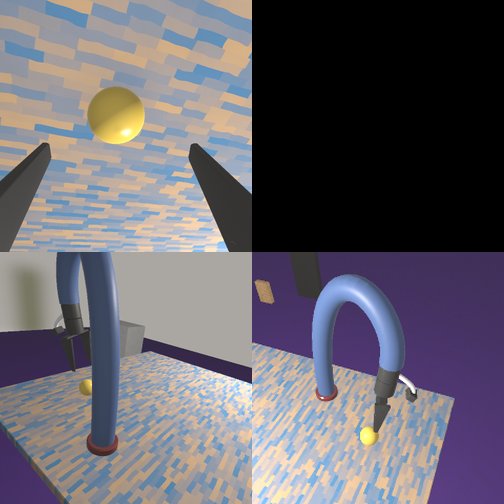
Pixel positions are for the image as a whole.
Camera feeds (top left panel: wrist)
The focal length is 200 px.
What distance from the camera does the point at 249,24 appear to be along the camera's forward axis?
227 mm

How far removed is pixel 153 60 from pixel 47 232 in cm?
39.6

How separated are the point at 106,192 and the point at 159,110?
0.18m

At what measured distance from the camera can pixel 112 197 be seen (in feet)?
1.22

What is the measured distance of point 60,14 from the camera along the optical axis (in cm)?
19.6

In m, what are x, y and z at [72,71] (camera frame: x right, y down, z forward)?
(-0.062, -0.064, 0.229)

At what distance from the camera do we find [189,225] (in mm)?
467

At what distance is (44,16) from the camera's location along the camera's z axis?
7.69 inches

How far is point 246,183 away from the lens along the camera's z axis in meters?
0.40

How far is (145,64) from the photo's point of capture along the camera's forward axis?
237 mm

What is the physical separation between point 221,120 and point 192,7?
0.548 feet

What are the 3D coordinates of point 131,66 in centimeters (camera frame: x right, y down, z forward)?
(0.7, -7.1, 23.5)

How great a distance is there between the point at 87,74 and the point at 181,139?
0.17 meters

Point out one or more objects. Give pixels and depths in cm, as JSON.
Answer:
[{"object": "ball", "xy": [115, 115], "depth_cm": 19.8}]

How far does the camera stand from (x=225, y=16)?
0.718 ft
